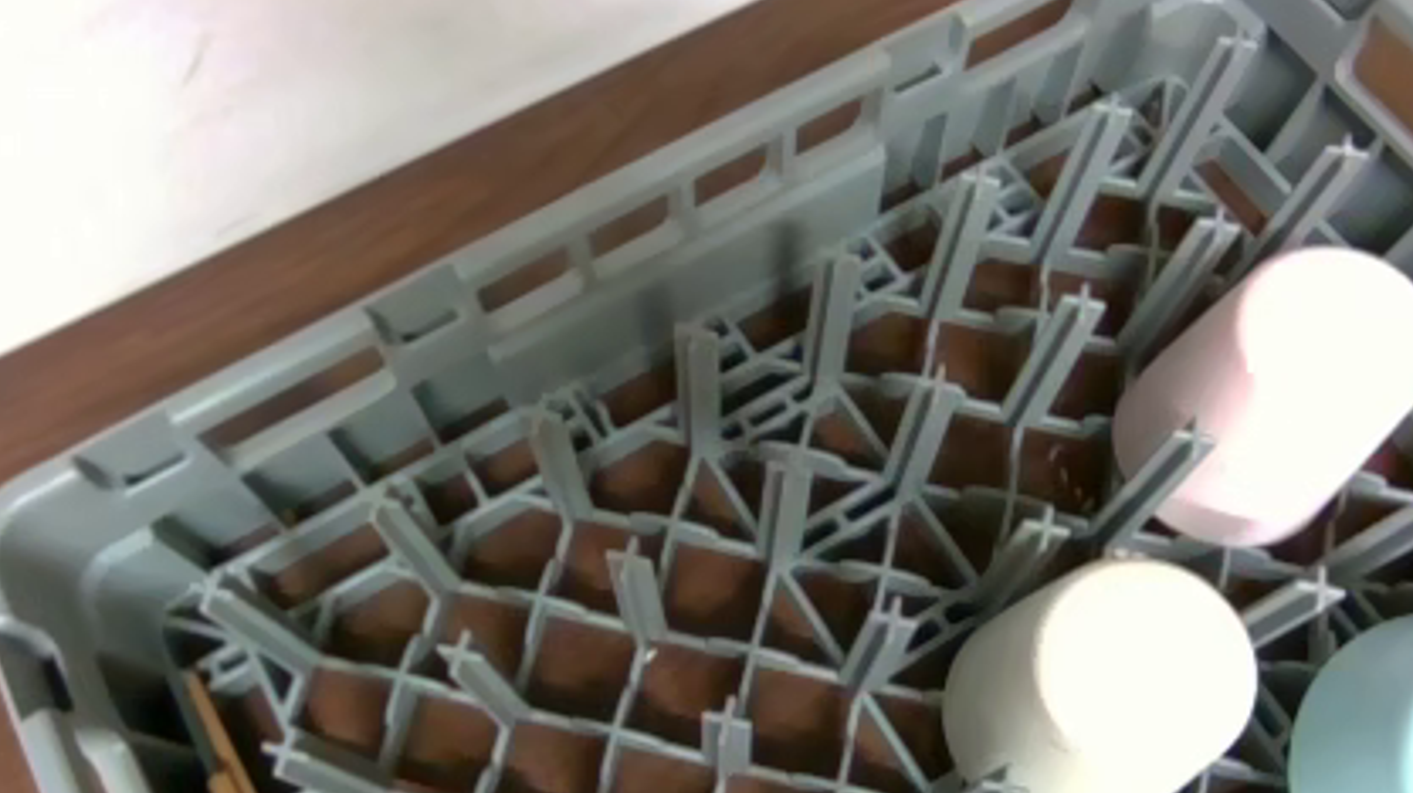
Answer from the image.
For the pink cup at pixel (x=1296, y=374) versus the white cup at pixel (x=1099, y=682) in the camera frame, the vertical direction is up.
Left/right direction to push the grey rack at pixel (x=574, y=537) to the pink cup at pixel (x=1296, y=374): right.
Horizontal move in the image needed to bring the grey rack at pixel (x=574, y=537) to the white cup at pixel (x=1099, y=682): right.
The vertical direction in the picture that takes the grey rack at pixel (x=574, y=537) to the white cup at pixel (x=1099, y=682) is down.
